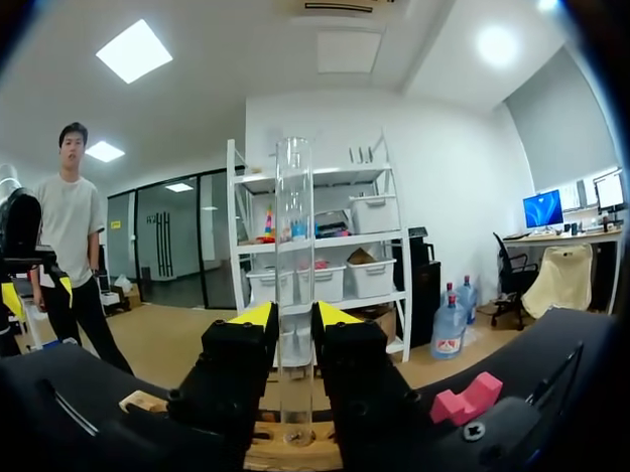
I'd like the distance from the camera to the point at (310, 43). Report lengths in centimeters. About 122.7 centimeters.
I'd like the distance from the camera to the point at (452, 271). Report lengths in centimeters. About 183.9 centimeters.
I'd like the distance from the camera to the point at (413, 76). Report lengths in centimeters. About 150.6 centimeters.
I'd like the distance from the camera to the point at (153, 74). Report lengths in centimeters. About 116.5 centimeters.
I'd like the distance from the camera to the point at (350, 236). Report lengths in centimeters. About 139.6 centimeters.
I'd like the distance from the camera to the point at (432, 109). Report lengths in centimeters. About 180.9 centimeters.
